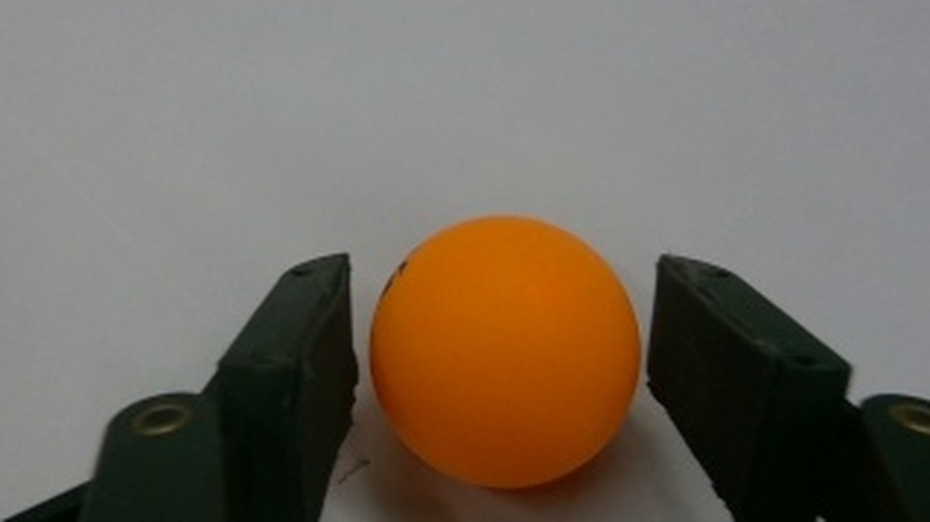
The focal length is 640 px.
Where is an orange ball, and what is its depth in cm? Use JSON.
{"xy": [505, 351], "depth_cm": 7.6}
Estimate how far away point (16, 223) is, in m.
0.127
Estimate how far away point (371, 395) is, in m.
0.101
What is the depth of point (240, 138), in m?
0.141
